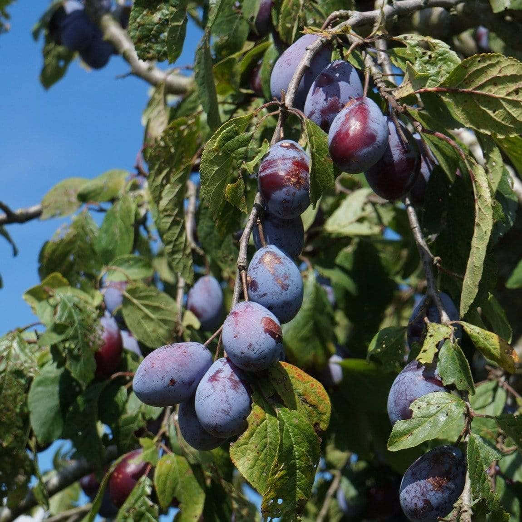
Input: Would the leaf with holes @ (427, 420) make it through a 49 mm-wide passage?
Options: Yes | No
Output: Yes
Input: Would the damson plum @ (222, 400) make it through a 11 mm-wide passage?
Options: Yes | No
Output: No
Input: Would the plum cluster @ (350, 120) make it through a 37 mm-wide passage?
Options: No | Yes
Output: No
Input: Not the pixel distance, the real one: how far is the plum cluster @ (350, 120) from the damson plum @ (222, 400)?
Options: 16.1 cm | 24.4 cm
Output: 16.1 cm
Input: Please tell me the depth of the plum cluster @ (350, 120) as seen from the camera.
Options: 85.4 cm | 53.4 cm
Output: 53.4 cm
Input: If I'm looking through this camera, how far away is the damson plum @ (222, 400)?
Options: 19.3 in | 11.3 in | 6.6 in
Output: 19.3 in
